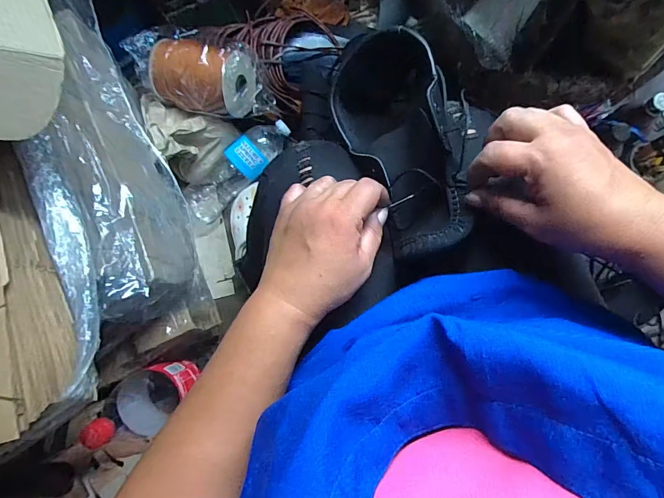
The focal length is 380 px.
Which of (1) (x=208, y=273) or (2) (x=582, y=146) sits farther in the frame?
(1) (x=208, y=273)

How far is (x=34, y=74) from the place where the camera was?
0.311 m

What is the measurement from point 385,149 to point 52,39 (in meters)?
0.277

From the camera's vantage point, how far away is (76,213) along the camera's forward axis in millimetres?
386

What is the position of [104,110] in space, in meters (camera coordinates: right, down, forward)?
(-0.290, -0.179, 0.530)

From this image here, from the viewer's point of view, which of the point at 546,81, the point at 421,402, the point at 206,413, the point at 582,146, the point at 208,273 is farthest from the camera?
the point at 208,273

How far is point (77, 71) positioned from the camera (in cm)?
51.9

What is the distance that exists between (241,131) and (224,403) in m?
0.608

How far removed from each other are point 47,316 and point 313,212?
0.253 metres

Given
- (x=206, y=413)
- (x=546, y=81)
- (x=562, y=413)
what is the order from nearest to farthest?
(x=562, y=413) → (x=206, y=413) → (x=546, y=81)

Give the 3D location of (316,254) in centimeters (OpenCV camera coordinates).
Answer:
(-1.0, 0.4, 28.3)

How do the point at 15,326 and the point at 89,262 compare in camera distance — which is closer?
the point at 15,326

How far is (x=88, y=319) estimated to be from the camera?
35.7 centimetres

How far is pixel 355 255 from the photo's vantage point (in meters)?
0.286

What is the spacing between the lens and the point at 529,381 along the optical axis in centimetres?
14.4

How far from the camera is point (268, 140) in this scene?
745 mm

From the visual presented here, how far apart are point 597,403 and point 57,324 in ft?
1.329

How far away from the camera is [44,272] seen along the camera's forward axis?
369 millimetres

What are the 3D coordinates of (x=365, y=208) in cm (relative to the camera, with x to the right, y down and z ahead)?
(2.7, -3.1, 29.1)

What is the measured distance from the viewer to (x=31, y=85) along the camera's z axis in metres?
0.312

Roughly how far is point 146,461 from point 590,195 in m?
0.333

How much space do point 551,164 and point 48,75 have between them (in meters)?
0.373

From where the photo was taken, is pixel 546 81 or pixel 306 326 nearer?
pixel 306 326
